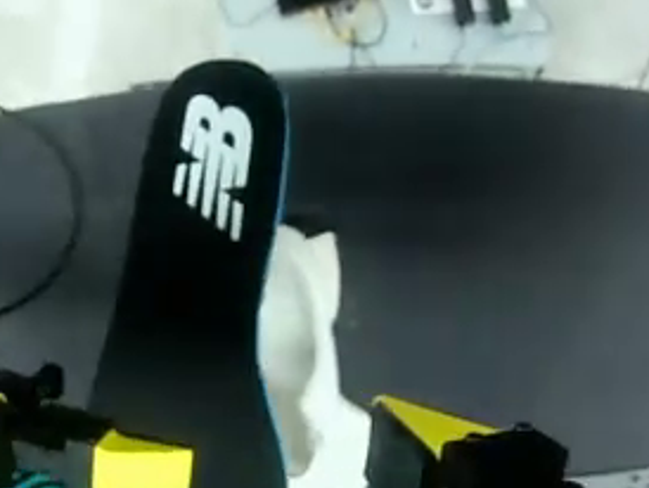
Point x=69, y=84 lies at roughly 127.7 centimetres from the camera.
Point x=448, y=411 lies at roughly 43.1 centimetres from the camera.
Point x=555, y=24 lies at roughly 107.7 centimetres from the camera.
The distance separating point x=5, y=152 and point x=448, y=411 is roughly 55.1 centimetres.
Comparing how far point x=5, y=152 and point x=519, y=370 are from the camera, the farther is point x=5, y=152.
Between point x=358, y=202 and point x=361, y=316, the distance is 9.9 centimetres.
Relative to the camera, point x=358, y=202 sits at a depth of 43.6 centimetres.
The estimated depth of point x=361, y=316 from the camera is 44.0 centimetres.
